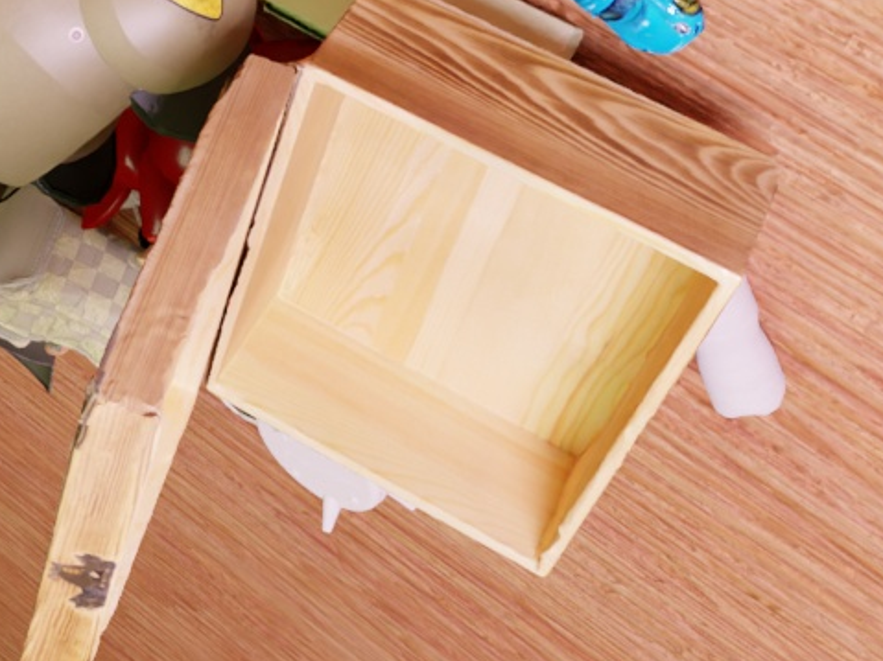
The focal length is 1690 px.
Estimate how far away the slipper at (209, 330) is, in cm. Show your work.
Edges: (246, 209), (253, 424)
Real size across the line of sight ≈ 17.8 cm
Size in the image = √((253 - 246)² + (424 - 209)²) = 215 px
Depth = focal length × real size / size in the image = 1690 × 17.8 / 215 = 139.9 cm
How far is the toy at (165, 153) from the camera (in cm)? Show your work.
Edges: (273, 17), (94, 228)
Real size across the line of sight ≈ 18.2 cm
Size in the image = √((273 - 94)² + (228 - 17)²) = 277 px
Depth = focal length × real size / size in the image = 1690 × 18.2 / 277 = 111.0 cm
